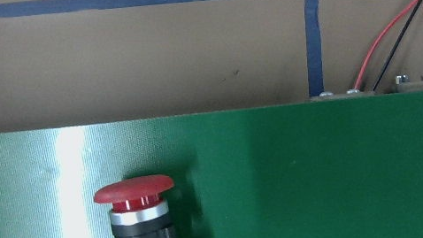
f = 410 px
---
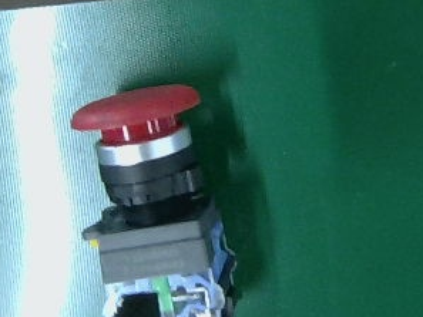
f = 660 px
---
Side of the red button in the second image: left.
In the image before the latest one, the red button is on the left.
